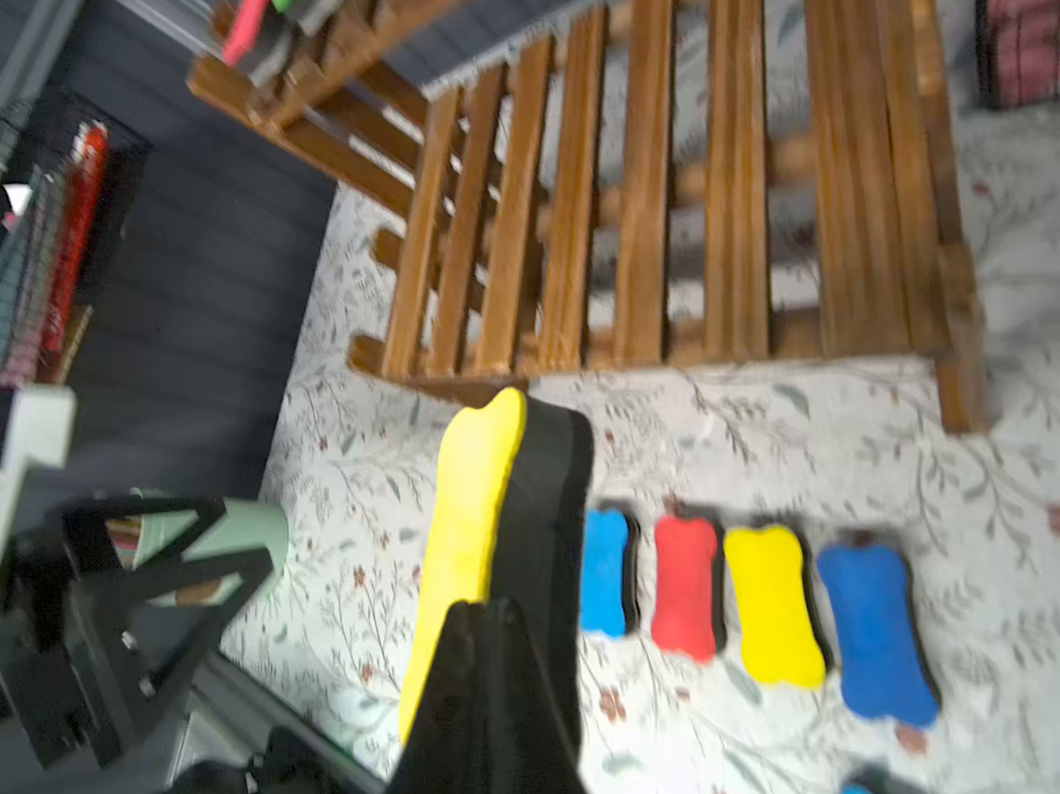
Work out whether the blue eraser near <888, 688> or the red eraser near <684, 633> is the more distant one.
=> The red eraser
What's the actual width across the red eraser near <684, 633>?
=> Approx. 3.2 cm
